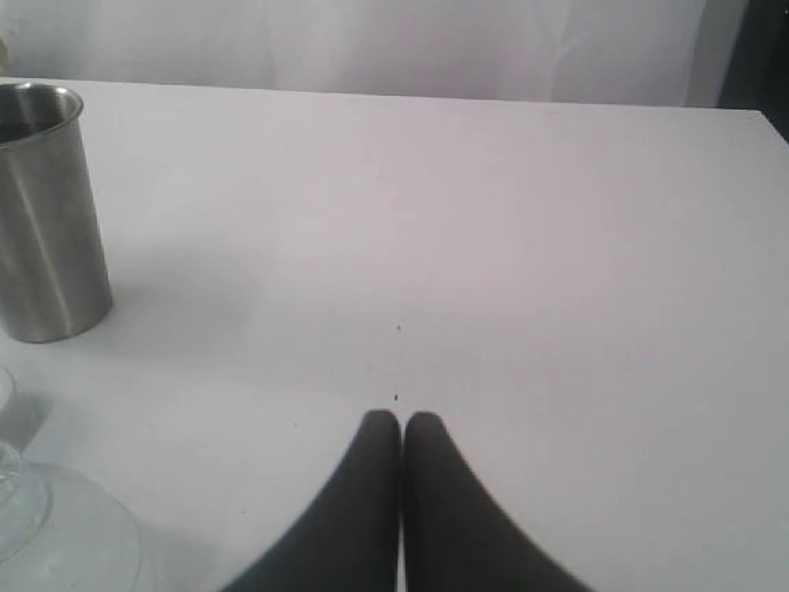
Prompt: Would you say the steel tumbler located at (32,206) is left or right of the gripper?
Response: Going by the photo, left.

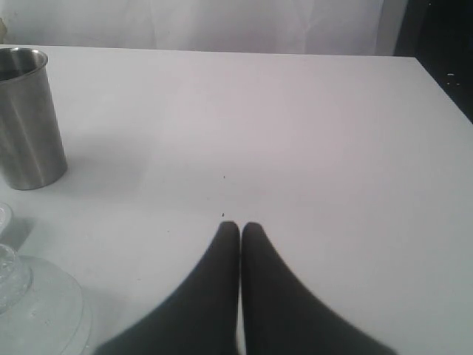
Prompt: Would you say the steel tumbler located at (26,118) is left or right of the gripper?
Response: Going by the photo, left.

